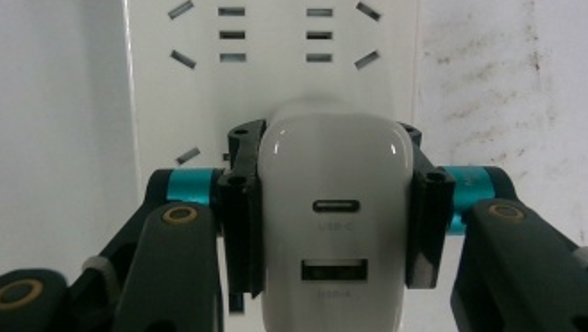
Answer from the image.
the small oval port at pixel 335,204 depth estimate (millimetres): 84
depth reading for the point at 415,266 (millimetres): 87
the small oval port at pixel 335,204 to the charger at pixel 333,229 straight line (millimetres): 6
